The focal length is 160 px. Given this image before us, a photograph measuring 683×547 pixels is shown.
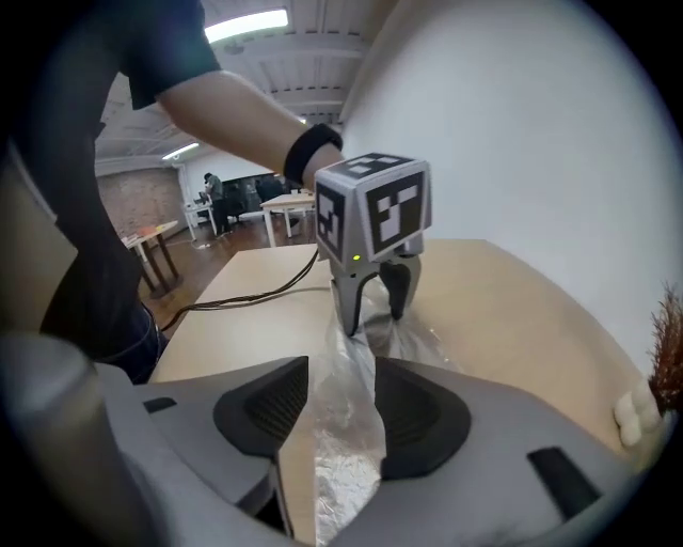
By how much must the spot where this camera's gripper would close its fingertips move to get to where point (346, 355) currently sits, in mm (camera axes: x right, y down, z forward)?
(11, 49, 82)

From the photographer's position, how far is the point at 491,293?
28.2cm

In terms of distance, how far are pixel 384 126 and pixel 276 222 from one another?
2.90 meters

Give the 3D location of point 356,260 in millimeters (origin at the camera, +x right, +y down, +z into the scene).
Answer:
(10, -10, 120)

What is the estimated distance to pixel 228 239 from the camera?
2.82m

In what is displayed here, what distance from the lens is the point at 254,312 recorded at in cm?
25.3

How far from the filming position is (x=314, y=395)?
0.483ft

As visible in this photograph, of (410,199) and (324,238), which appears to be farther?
(324,238)

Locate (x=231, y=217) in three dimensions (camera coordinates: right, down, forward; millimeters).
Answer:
(-3023, -1525, 3669)

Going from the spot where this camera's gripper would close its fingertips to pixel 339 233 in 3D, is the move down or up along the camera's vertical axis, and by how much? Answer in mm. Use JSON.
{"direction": "up", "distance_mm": 82}

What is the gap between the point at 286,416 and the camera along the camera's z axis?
0.07 meters

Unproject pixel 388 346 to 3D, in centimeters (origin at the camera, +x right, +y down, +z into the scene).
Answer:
(6.0, 9.6, 19.7)

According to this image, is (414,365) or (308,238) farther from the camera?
(308,238)

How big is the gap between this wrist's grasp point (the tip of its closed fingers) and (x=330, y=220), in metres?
0.09

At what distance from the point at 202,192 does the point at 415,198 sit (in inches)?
181.91

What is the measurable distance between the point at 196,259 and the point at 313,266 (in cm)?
304.3

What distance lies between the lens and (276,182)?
340.9 cm

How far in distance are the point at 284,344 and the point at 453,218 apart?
1.00 metres

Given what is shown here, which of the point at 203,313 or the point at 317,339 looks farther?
the point at 203,313

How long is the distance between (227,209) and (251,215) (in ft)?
2.35

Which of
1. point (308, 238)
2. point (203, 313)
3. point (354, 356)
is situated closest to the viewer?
point (354, 356)

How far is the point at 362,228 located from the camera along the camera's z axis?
0.10 meters

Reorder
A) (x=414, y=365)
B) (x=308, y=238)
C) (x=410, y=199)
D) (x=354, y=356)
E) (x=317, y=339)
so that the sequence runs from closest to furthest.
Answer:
1. (x=414, y=365)
2. (x=410, y=199)
3. (x=354, y=356)
4. (x=317, y=339)
5. (x=308, y=238)

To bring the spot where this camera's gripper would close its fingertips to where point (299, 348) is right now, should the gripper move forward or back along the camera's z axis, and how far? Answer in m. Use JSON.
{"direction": "forward", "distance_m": 0.092}

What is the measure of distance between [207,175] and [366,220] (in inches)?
188.70

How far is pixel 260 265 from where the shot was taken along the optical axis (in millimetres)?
396

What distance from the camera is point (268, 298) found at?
284 millimetres
